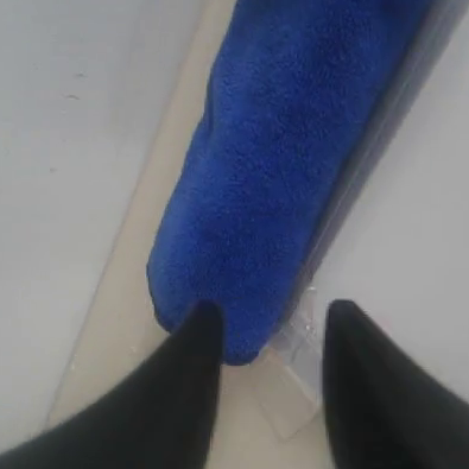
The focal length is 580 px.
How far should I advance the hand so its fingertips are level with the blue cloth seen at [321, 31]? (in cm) 6.4 cm
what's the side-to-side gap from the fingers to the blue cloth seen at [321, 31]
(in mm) right by 11 mm
